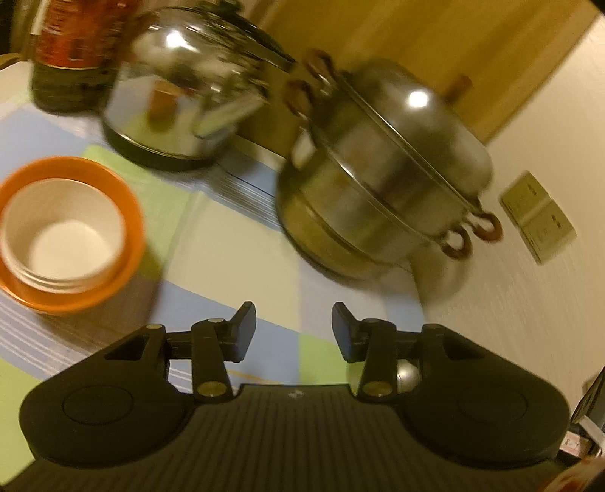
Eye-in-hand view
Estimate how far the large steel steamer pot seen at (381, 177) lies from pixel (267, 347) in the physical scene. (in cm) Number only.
22.7
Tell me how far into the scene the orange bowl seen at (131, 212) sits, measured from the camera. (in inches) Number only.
8.3
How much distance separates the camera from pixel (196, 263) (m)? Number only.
0.302
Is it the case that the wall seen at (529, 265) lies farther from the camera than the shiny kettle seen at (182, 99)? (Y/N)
Y
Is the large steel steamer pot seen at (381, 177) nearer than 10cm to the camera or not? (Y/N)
N
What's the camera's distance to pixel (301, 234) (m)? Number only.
0.387
